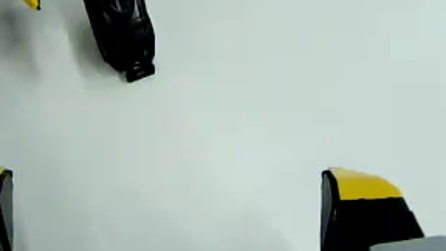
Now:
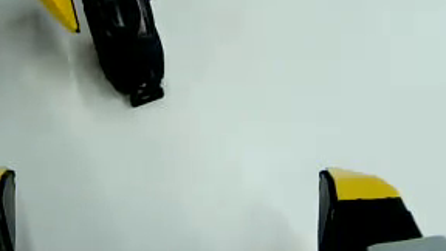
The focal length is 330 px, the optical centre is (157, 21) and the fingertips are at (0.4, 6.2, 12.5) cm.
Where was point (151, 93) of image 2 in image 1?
[146, 69]
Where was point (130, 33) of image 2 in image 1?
[126, 18]
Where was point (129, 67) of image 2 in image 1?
[123, 51]
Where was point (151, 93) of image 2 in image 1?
[146, 69]
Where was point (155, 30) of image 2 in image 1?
[147, 14]
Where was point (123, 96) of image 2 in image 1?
[119, 74]
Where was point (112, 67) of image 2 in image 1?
[109, 48]
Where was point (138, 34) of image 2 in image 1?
[132, 19]
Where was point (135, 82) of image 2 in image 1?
[130, 61]
